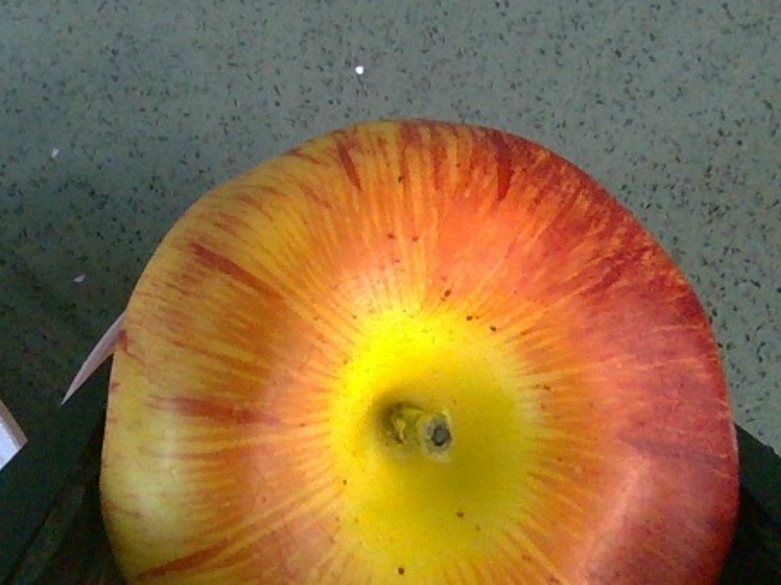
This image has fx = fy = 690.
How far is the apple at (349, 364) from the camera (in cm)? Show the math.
True span: about 6.2 cm
Edge pixels: (114, 364), (720, 364)
Span in the image = 720 - 114 = 606 px
Depth = focal length * true span / span in the image = 690 * 6.2 / 606 = 7.1 cm
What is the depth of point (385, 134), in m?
0.075
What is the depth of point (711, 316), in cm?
20.6
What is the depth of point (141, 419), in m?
0.065
